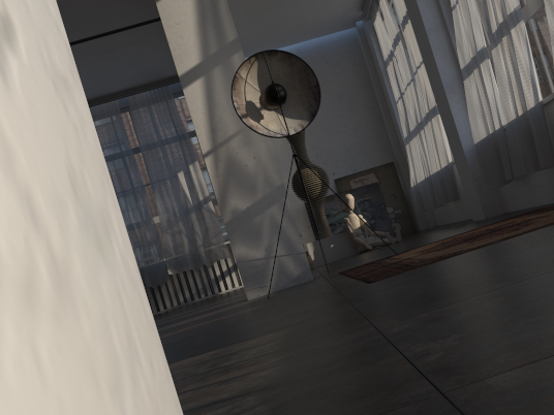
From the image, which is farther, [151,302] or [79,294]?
[151,302]

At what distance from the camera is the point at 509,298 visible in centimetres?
204

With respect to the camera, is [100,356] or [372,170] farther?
[372,170]

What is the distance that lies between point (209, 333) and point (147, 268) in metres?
11.8

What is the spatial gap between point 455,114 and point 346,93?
703 cm

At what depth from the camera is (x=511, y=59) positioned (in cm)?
743

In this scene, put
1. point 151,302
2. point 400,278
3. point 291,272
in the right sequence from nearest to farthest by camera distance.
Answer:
point 400,278 → point 291,272 → point 151,302

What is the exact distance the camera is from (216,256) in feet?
52.2

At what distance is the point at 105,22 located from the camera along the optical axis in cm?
1260

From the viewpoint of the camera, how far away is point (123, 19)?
1267 cm

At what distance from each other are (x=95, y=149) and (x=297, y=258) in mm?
7713

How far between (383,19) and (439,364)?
14.6m

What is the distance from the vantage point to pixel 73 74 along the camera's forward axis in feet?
0.88

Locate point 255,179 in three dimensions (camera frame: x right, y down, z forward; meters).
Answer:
(-0.18, -0.25, 8.01)

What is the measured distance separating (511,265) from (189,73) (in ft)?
18.2

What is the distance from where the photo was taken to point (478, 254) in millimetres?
4055

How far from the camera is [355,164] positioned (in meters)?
16.9

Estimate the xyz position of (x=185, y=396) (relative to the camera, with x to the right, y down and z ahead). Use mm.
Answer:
(-212, 447, 2213)

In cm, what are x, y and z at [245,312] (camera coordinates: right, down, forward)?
(-19, 65, 580)

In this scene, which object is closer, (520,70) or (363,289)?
(363,289)

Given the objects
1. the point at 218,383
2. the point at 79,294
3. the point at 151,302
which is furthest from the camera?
the point at 151,302

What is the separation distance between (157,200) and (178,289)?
161cm

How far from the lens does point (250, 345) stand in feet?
10.2
